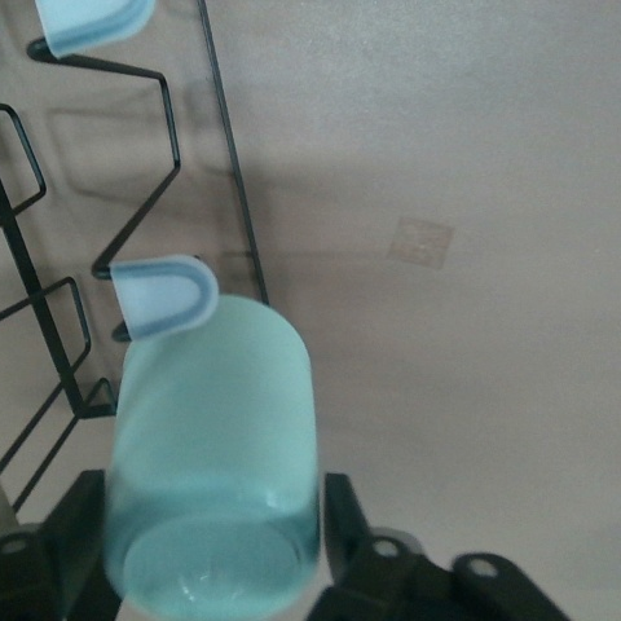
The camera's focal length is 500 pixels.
You point straight at the mint cup seen at (210, 454) after moving zero centimetres left and three centimetres up.
From the viewpoint of this photo, the mint cup seen at (210, 454) is thirteen centimetres away.
